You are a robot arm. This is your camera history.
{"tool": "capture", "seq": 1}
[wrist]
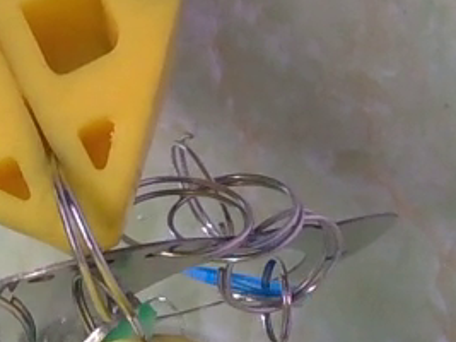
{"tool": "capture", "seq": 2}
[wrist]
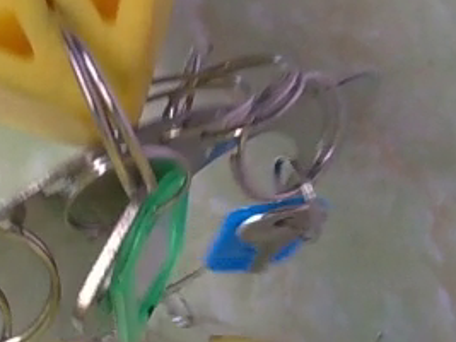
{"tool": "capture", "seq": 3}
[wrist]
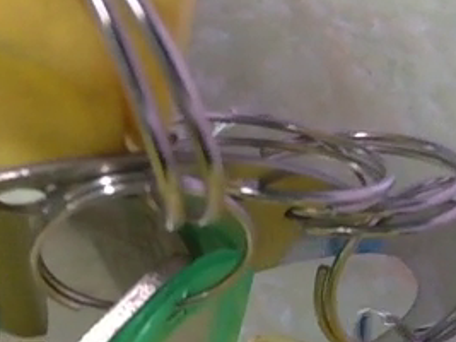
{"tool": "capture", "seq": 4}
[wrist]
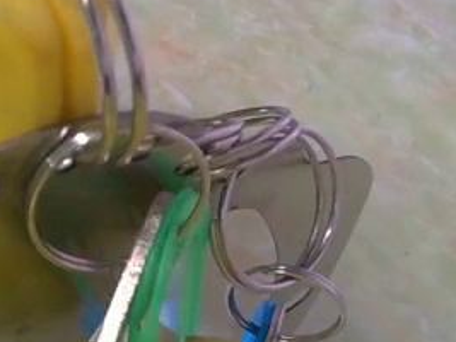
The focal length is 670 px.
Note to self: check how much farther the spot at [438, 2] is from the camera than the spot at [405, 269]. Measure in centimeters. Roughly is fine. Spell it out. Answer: nineteen centimetres
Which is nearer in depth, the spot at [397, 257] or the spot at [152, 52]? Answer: the spot at [397, 257]
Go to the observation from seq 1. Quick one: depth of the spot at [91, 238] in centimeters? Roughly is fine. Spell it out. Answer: nine centimetres
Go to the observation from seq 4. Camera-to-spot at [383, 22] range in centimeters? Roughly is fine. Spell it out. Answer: fifty centimetres
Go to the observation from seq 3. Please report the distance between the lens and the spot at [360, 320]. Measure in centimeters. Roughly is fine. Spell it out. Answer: twenty-six centimetres
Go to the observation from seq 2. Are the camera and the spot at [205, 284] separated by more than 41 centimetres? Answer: no
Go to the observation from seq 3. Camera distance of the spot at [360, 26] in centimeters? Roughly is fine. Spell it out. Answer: thirty-four centimetres
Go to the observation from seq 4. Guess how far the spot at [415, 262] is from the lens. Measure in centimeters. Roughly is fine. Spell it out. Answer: thirty-five centimetres
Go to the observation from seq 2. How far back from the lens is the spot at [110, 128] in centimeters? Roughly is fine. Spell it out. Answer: eight centimetres
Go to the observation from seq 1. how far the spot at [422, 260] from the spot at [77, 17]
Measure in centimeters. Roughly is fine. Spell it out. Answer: twenty-four centimetres
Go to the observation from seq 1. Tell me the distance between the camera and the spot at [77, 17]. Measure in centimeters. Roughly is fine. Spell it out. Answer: nine centimetres
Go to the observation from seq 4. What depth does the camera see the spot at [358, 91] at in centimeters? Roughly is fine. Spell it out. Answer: forty-four centimetres
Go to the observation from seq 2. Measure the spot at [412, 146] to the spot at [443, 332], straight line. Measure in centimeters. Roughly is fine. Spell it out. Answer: eight centimetres
